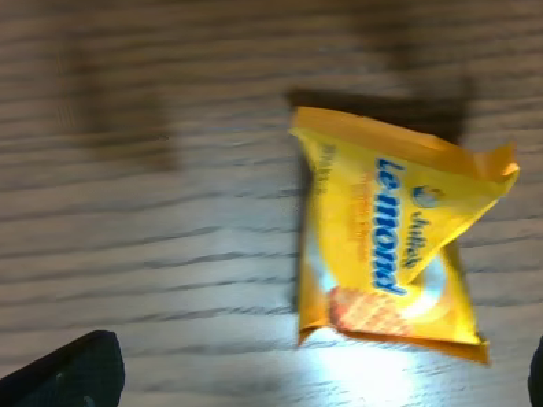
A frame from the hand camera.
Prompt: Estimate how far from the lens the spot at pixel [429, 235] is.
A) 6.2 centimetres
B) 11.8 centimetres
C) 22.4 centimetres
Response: B) 11.8 centimetres

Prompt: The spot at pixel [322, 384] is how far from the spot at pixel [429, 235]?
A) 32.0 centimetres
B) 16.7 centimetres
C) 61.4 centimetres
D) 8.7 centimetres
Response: D) 8.7 centimetres

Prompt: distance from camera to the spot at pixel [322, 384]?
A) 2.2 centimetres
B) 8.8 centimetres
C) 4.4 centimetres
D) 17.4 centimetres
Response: D) 17.4 centimetres

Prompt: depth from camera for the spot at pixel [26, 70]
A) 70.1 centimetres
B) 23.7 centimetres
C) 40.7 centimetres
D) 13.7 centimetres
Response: D) 13.7 centimetres

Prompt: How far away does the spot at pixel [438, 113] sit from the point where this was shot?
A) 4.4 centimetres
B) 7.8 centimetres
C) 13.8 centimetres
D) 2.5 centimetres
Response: C) 13.8 centimetres

